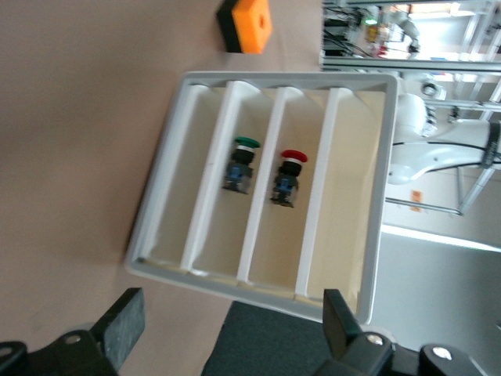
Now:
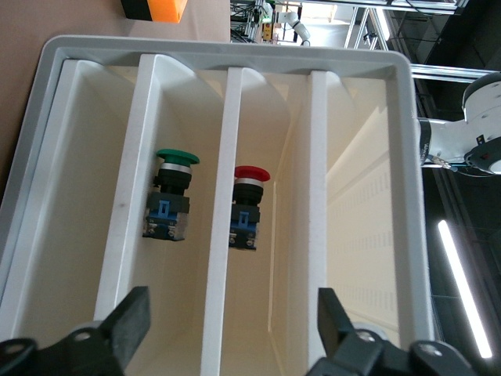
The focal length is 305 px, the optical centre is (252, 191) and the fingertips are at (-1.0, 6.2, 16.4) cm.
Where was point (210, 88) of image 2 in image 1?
[270, 99]
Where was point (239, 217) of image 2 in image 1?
[281, 182]
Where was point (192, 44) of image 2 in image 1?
[259, 73]
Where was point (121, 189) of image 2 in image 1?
[211, 157]
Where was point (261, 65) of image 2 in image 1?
[299, 85]
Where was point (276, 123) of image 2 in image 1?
[318, 121]
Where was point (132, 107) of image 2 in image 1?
[221, 112]
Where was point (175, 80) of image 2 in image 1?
[248, 94]
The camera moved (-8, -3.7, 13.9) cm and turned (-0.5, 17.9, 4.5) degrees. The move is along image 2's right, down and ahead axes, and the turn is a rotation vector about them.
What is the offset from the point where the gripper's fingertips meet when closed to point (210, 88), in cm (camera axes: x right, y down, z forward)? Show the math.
In image 1: (270, 99)
Lens distortion: small
Corrected for the turn = (270, 99) rotated by (0.5, -17.9, -4.5) degrees = (165, 95)
Disparity in x = 165 - 210 = -45 px
Pixels from centre = 165 - 252 = -87 px
Depth = (focal length * move right - pixels from centre * move ahead) / disparity = (305 * (-8) - (-87) * 13.9) / (-45) = (-2440 - (-1209.3)) / (-45) = -1230.7 / (-45) = 27.3 cm
Right of the camera ~ -3.9 cm
Down from the camera ~ -9.3 cm
From the fingertips = (right, down, depth) - fingertips = (-3.9, -9.3, 27.3) - (-1.0, 6.2, 16.4) = (-2.9, -15.5, 10.9) cm
Would closing now pinch that exact spot? no
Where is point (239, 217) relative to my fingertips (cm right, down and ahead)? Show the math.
In image 1: (281, 182)
Lens distortion: small
Corrected for the turn = (281, 182) rotated by (0.5, -17.9, -4.5) degrees = (184, 181)
Disparity in x = 184 - 239 = -55 px
Pixels from centre = 184 - 252 = -68 px
Depth = (focal length * move right - pixels from centre * move ahead) / disparity = (305 * (-8) - (-68) * 13.9) / (-55) = (-2440 - (-945.2)) / (-55) = -1494.8 / (-55) = 27.2 cm
Right of the camera = (x - centre x) * depth / focal length = (239 - 252) * 27.2 / 305 = -1.2 cm
Down from the camera = (y - centre y) * depth / focal length = (217 - 191) * 27.2 / 305 = 2.3 cm
From the fingertips = (right, down, depth) - fingertips = (-1.2, 2.3, 27.2) - (-1.0, 6.2, 16.4) = (-0.2, -3.9, 10.8) cm
Would closing now pinch that exact spot? no
